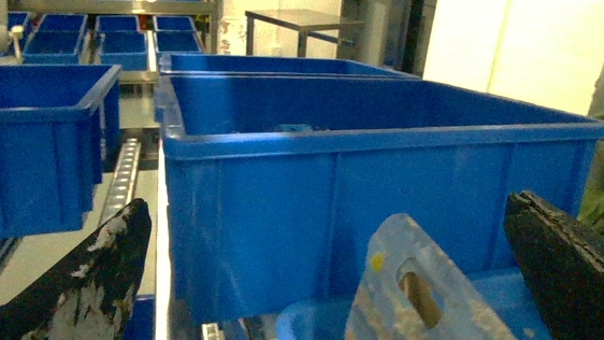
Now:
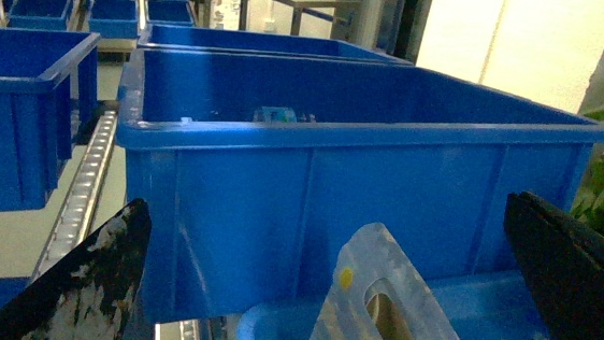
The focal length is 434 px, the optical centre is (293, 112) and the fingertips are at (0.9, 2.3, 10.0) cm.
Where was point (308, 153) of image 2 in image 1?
[334, 158]
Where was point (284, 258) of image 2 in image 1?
[315, 258]
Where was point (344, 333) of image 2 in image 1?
[379, 309]
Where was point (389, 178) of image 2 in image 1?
[407, 178]
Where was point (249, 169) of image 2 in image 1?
[282, 175]
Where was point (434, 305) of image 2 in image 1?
[458, 274]
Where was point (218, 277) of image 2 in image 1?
[255, 277]
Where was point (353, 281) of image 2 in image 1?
[383, 264]
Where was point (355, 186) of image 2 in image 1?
[377, 187]
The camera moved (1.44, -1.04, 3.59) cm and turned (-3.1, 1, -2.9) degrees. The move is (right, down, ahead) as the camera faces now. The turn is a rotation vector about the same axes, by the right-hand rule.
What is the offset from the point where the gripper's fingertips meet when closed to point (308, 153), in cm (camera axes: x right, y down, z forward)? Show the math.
Same point in image 1: (334, 158)
Lens distortion: small
Without the rotation = (334, 158) rotated by (3.1, -1, 2.9) degrees = (324, 136)
Disparity in y = 136 - 153 = -17 px
Pixels from centre = 136 - 112 = 24 px
Depth = (focal length * move down - pixels from centre * move ahead) / disparity = (434 * (-1.04) - 24 * 3.59) / (-17) = (-451.36 - 86.16) / (-17) = -537.52 / (-17) = 31.6 cm
Right of the camera = (x - centre x) * depth / focal length = (308 - 293) * 31.6 / 434 = 1.1 cm
Down from the camera = (y - centre y) * depth / focal length = (153 - 112) * 31.6 / 434 = 3.0 cm
Offset = (right, down, depth) - fingertips = (1.1, 3.0, 31.6) - (0.9, 2.3, 10.0) = (0.2, 0.7, 21.6) cm
Between the fingers? no
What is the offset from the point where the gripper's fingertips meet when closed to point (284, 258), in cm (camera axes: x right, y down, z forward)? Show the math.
Same point in image 1: (315, 258)
Lens distortion: small
Without the rotation = (315, 258) rotated by (3.1, -1, 2.9) degrees = (300, 233)
Disparity in y = 233 - 258 = -25 px
Pixels from centre = 233 - 112 = 121 px
Depth = (focal length * move down - pixels from centre * move ahead) / disparity = (434 * (-1.04) - 121 * 3.59) / (-25) = (-451.36 - 434.39) / (-25) = -885.75 / (-25) = 35.4 cm
Right of the camera = (x - centre x) * depth / focal length = (284 - 293) * 35.4 / 434 = -0.7 cm
Down from the camera = (y - centre y) * depth / focal length = (258 - 112) * 35.4 / 434 = 11.9 cm
Offset = (right, down, depth) - fingertips = (-0.7, 11.9, 35.4) - (0.9, 2.3, 10.0) = (-1.6, 9.6, 25.4) cm
Between the fingers? no
